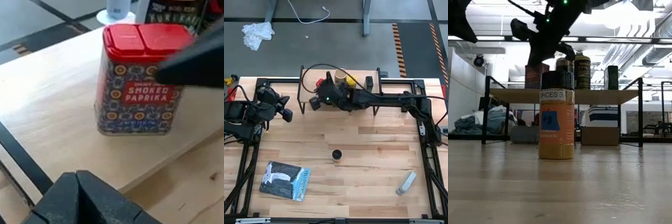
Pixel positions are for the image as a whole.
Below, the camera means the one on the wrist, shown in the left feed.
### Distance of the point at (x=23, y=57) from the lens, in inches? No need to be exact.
14

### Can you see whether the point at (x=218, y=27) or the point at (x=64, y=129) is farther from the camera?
point at (x=64, y=129)

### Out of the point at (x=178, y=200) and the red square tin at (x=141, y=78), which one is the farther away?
point at (x=178, y=200)

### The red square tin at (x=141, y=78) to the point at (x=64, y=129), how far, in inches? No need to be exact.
3

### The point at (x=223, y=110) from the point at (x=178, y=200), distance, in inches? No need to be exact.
6

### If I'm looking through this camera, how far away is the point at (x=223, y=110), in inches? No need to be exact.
13

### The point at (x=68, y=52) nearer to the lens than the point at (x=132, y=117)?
no

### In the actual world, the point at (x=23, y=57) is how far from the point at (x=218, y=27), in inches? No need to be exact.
8

